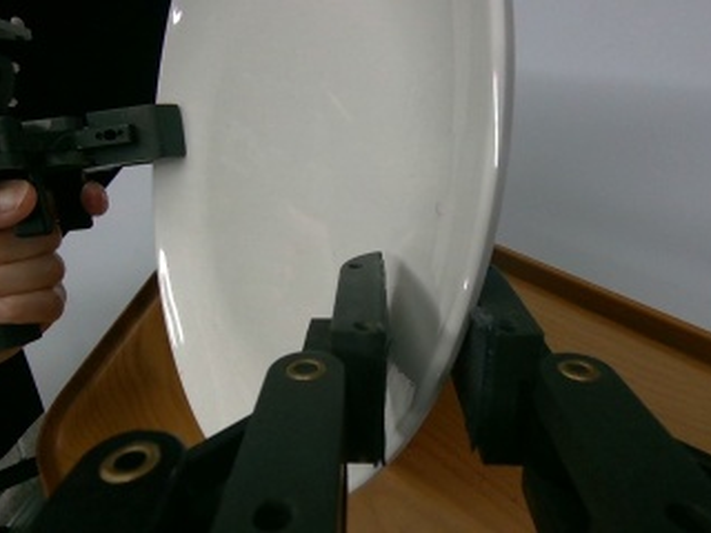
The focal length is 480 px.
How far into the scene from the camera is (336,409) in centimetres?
6.1

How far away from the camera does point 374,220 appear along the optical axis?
4.69 inches

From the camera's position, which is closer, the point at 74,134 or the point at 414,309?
the point at 414,309

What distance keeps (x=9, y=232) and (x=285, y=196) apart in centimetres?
14.9

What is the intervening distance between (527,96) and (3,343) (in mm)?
309

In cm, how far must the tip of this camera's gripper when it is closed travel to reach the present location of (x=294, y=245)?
6.4

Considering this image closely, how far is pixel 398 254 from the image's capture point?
0.344 feet

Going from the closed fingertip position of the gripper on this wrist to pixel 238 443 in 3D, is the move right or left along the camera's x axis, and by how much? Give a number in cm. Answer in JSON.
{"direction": "left", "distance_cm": 2.9}

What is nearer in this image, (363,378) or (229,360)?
(363,378)

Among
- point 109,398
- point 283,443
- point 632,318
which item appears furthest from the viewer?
point 109,398

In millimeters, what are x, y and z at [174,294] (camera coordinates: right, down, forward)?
(-81, 13, 221)

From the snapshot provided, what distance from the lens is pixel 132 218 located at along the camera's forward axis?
0.472 metres

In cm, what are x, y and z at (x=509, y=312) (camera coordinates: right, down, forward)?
(2.5, 0.7, 7.7)

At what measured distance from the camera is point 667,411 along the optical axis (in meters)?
0.163

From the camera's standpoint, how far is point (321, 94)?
5.79 inches

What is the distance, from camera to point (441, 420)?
20.5cm

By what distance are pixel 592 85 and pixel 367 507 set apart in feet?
0.794

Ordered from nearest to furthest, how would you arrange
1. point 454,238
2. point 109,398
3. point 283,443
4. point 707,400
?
point 283,443
point 454,238
point 707,400
point 109,398

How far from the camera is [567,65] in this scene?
27.4cm

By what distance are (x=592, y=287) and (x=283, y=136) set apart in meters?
0.133

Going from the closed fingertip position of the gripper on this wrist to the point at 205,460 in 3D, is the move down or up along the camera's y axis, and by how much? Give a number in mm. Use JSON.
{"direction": "down", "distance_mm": 19}

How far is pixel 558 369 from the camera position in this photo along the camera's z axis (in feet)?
0.227

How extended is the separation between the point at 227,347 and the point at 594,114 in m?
0.215

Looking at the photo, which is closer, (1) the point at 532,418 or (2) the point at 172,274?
(1) the point at 532,418

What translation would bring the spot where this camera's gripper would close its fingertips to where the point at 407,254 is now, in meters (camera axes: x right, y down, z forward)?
(-0.002, -0.009, -0.011)

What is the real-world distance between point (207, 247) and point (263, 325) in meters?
0.056

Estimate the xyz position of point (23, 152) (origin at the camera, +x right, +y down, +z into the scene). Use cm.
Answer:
(-13.7, -4.7, 20.4)
